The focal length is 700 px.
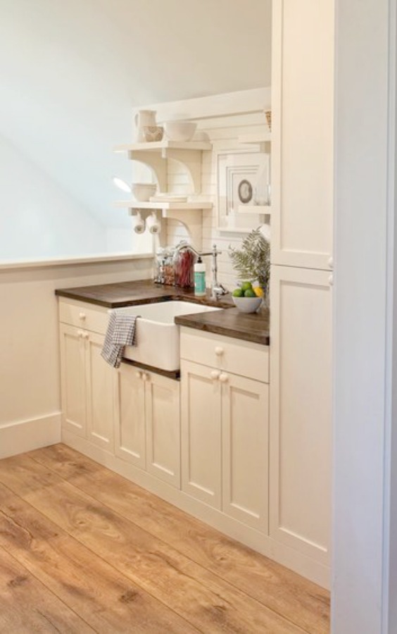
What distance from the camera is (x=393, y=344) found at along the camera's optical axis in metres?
1.39

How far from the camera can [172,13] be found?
3248 millimetres

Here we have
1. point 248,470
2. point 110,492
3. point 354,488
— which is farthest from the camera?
point 110,492

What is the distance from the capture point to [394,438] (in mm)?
1428

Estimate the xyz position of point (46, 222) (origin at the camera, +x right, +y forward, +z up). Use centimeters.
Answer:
(-132, 608, 82)

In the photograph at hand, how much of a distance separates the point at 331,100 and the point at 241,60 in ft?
3.80

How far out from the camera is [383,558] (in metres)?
1.45

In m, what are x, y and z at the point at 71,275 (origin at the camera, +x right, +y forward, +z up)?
(-0.72, 3.98, 0.23)

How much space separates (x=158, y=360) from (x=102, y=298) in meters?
0.60

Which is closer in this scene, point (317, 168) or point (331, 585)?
point (331, 585)

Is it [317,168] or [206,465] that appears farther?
[206,465]

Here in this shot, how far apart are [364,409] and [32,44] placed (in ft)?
11.7

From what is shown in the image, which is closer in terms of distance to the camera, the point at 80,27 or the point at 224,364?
the point at 224,364

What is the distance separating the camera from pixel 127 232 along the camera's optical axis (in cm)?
584

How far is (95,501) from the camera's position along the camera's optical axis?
3307mm

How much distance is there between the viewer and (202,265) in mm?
3604

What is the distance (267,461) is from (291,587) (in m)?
0.46

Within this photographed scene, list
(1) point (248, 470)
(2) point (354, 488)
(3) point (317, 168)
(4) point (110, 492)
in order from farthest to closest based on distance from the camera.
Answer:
(4) point (110, 492) → (1) point (248, 470) → (3) point (317, 168) → (2) point (354, 488)

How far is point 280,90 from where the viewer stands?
2445mm

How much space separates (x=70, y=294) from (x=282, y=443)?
5.42 feet

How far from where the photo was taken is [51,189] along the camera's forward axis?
6.02 m

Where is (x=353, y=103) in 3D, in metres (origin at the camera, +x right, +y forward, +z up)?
(0.31, 1.38, 0.42)

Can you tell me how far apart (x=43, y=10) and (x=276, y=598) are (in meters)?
3.16
